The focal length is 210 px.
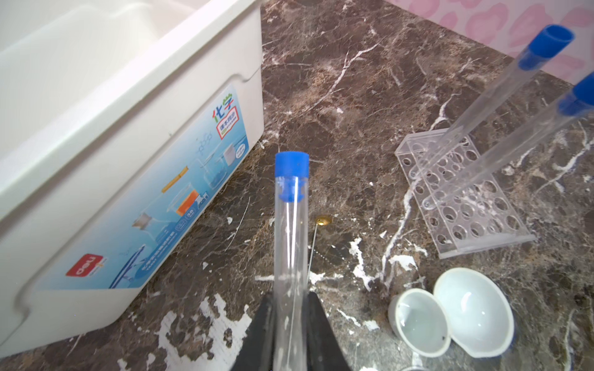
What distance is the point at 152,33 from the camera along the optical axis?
278mm

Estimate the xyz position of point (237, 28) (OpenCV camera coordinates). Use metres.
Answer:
(-0.038, -0.107, 0.153)

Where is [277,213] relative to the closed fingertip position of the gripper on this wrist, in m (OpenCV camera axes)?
(-0.005, -0.039, -0.001)

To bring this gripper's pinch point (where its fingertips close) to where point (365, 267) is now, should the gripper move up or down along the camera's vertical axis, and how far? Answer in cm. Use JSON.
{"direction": "down", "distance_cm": 3.3}

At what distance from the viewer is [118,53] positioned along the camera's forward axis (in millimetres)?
262

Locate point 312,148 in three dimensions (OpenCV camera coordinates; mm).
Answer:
(31, -47, 289)

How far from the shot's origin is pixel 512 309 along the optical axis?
205 mm

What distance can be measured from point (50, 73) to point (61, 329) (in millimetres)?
236

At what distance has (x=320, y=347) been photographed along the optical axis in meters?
0.063

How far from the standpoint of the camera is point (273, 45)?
0.386 m

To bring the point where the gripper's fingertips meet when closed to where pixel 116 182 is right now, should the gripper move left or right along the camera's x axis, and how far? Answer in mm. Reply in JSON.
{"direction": "left", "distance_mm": 104}

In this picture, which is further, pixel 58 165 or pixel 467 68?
pixel 467 68

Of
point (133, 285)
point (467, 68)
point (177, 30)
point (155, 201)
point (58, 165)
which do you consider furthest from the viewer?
point (467, 68)

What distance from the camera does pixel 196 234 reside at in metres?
0.243

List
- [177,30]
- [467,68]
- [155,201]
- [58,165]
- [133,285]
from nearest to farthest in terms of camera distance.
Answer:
1. [58,165]
2. [177,30]
3. [155,201]
4. [133,285]
5. [467,68]

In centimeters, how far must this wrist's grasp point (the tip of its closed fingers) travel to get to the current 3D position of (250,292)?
14.0

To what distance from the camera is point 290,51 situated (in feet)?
1.236

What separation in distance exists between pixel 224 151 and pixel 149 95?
0.340 feet

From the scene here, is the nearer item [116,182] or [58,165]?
[58,165]

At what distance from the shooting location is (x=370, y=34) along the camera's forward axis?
1.287ft

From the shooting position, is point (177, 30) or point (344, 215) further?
point (344, 215)

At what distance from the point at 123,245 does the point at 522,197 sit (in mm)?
423

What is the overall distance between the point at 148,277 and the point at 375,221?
0.249 meters

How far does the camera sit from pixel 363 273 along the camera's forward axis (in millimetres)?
222

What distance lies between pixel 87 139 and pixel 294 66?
1.091 ft

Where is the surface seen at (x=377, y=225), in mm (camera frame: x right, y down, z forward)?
(103, 44, 243)
